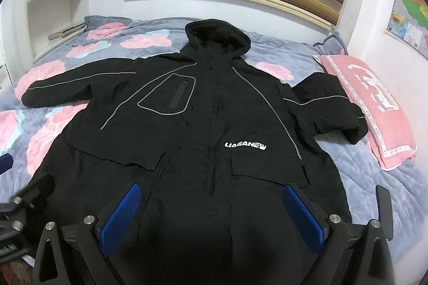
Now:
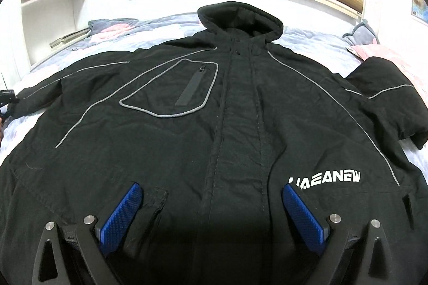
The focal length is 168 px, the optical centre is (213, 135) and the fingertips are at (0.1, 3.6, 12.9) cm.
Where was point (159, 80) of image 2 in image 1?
[158, 89]
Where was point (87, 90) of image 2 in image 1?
[112, 94]
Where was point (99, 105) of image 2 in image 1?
[124, 105]
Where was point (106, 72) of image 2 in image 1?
[121, 81]
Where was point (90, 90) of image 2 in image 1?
[114, 94]
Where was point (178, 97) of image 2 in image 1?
[170, 102]
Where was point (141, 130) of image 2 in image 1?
[152, 122]
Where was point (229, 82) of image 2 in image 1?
[200, 92]
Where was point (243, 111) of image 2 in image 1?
[206, 112]
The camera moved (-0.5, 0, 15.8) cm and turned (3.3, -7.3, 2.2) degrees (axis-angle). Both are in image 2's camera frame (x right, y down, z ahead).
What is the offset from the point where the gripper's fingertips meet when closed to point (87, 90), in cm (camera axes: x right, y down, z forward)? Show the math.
In image 1: (112, 94)
Lens distortion: too large to triangulate
Estimated depth ≈ 18.2 cm
Right of the camera ≈ -18.0 cm
Down from the camera ≈ -6.4 cm
From the fingertips = (right, down, depth) - fingertips = (-18.0, -6.4, 18.2) - (0.1, 3.6, 12.9) = (-18.1, -10.0, 5.3) cm
Between the fingers? no
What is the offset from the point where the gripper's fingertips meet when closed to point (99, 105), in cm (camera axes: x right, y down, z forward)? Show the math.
In image 1: (124, 105)
Lens distortion: too large to triangulate
Estimated depth ≈ 16.9 cm
Right of the camera ≈ -14.0 cm
Down from the camera ≈ -3.7 cm
From the fingertips = (right, down, depth) - fingertips = (-14.0, -3.7, 16.9) - (0.1, 3.6, 12.9) = (-14.1, -7.3, 4.0) cm
Between the fingers? no
